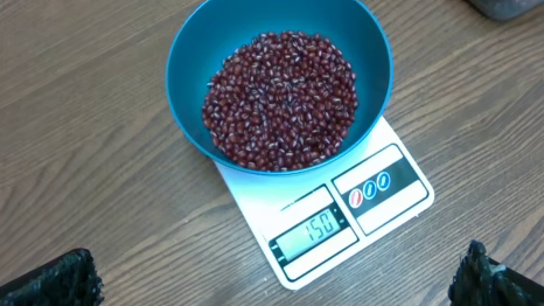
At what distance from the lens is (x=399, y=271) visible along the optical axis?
0.320 meters

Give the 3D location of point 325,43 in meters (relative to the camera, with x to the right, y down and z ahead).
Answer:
(0.047, -0.097, 0.332)

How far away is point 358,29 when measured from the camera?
0.986ft

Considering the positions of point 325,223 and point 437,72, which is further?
point 437,72

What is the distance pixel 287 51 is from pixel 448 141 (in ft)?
0.567

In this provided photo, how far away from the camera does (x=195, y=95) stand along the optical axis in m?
0.318

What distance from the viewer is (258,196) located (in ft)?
1.083

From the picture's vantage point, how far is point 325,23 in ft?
1.070

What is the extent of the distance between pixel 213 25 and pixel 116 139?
0.510ft

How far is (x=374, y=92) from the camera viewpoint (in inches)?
11.52

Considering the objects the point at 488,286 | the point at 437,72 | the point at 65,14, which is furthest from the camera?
the point at 65,14

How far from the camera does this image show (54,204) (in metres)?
0.364

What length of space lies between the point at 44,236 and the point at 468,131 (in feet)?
1.336

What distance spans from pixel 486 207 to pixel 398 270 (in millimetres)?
98

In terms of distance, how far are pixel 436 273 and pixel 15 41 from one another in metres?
0.499

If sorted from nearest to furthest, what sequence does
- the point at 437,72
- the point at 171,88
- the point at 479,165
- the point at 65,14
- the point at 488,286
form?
the point at 488,286 < the point at 171,88 < the point at 479,165 < the point at 437,72 < the point at 65,14

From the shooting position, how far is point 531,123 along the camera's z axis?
35.0cm

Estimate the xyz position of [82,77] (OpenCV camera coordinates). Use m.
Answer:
(-0.203, -0.081, 0.408)

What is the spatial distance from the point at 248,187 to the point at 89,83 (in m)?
0.215

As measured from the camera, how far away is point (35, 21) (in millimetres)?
438

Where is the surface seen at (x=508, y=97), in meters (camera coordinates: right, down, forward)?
(0.232, -0.054, 0.360)

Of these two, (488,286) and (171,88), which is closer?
(488,286)

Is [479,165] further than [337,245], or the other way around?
[479,165]
